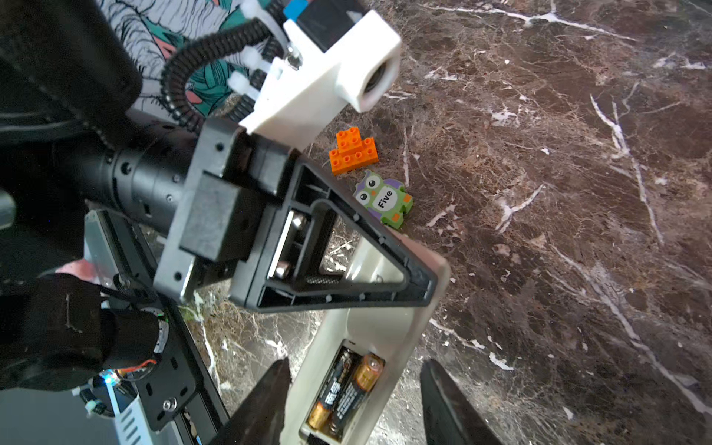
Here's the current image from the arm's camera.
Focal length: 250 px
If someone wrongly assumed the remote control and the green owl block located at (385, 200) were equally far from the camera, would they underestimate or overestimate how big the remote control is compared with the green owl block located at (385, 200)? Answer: overestimate
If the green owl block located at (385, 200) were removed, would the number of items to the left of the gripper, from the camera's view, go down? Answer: no
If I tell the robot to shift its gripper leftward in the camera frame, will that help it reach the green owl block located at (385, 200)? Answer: no
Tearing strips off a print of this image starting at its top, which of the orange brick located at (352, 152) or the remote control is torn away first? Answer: the orange brick
